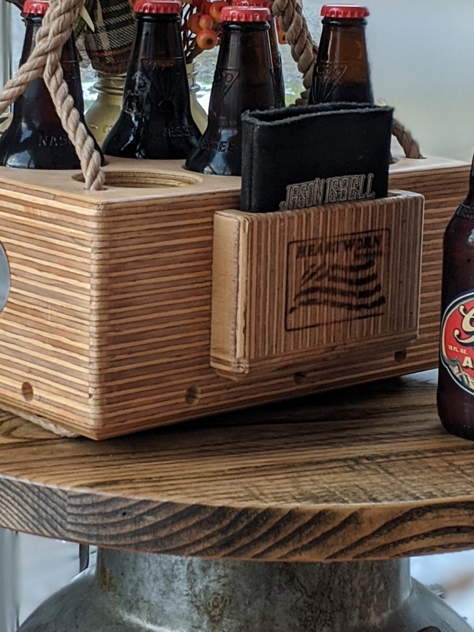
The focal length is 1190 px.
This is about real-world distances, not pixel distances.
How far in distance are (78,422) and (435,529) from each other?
262 mm

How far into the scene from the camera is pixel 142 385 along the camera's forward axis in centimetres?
88

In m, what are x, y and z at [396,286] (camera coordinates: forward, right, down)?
(0.98, 0.13, -0.02)

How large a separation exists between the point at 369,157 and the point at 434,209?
0.14 meters

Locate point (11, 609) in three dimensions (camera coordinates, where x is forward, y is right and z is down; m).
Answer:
(1.76, -0.33, 0.42)

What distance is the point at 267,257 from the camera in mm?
872

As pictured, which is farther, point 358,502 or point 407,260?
point 407,260

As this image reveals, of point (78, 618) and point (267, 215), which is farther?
point (78, 618)

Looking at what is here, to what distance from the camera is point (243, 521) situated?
779 millimetres

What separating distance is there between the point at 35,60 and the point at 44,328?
0.20 metres

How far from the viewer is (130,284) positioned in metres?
0.85

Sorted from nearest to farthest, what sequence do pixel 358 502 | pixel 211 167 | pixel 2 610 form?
1. pixel 358 502
2. pixel 211 167
3. pixel 2 610

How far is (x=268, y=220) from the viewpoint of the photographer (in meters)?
0.86

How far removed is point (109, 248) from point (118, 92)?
1.46ft

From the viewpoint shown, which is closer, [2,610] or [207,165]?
[207,165]

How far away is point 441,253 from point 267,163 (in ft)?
0.85

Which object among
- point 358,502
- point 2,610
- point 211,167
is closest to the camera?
point 358,502

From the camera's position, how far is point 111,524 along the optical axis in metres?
0.80

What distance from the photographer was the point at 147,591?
0.99 m

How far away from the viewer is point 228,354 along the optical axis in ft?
2.91

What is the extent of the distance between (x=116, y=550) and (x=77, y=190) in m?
0.31

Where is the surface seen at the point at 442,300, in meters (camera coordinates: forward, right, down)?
(0.89, 0.15, -0.01)

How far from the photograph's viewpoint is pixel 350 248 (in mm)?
928
